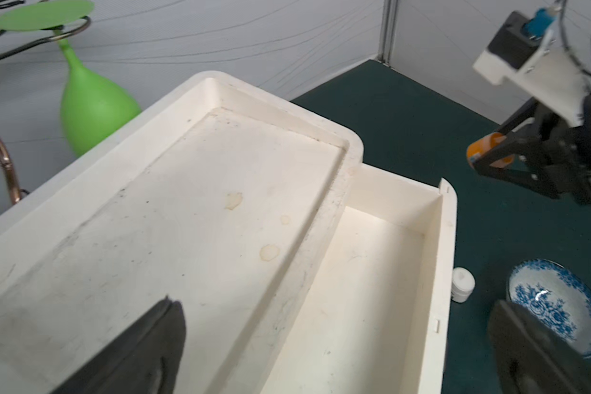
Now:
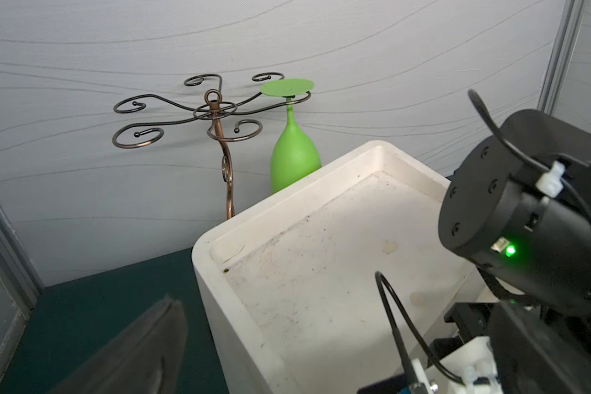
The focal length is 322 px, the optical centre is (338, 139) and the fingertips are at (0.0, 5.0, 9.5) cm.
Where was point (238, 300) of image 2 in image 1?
out of view
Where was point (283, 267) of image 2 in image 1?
[88, 271]
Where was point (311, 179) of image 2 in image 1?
[114, 142]
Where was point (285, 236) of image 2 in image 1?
[89, 227]
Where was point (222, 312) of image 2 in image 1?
out of view
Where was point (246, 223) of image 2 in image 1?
[9, 231]
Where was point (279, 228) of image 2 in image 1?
[76, 220]
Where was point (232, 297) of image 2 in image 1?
out of view
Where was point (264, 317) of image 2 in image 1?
[62, 353]
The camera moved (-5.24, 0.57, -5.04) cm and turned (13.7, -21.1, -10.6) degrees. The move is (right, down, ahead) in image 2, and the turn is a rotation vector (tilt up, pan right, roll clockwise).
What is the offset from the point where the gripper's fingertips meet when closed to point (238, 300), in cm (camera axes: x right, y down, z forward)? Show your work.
Match in image 1: out of view, so can't triangulate
Depth ~ 24.2 cm
Right of the camera ~ -7.5 cm
Down from the camera ~ 11.4 cm
From the fingertips = (right, down, depth) - fingertips = (-7.5, 11.4, 24.2) - (0.0, 5.0, 9.5) = (-7.5, 6.4, 14.7) cm
If I closed now, would that point be between the fingertips? no
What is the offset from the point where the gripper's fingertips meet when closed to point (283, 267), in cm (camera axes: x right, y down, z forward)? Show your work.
Match in image 1: (88, 271)
Lens distortion: small
Without the rotation = (88, 271) rotated by (-13.7, 21.1, 10.6) degrees = (203, 298)
Parallax in x = 203 - 283 = -80 px
Pixels from centre = 203 - 338 = -135 px
Depth = (focal length * move right - pixels from centre * move ahead) / parallax = (322 * (-5.24) - (-135) * (-5.04)) / (-80) = (-1687.28 - 680.4) / (-80) = -2367.68 / (-80) = 29.6 cm
Right of the camera ~ -5.0 cm
Down from the camera ~ 11.1 cm
From the fingertips = (right, down, depth) - fingertips = (-5.0, 11.1, 29.6) - (0.0, 5.0, 9.5) = (-5.0, 6.1, 20.1) cm
If I closed now, would that point be between the fingertips? no
